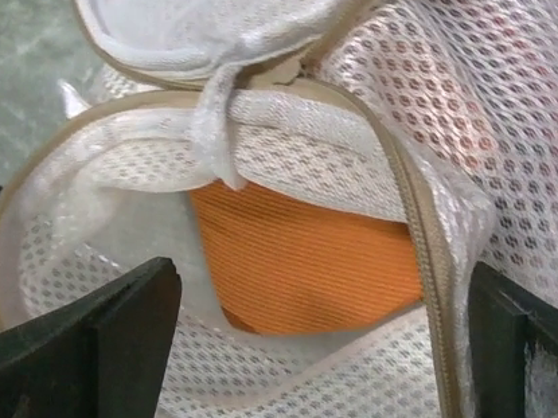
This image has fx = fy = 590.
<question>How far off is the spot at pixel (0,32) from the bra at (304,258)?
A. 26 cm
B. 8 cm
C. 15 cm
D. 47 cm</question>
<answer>A</answer>
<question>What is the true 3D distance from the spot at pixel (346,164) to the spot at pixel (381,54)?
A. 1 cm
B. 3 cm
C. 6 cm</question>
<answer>B</answer>
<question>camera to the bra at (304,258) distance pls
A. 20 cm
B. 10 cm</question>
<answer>A</answer>
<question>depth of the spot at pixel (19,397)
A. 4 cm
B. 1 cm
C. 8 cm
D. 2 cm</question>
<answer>C</answer>
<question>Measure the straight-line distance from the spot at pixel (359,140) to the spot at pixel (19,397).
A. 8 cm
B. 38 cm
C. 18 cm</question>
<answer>A</answer>
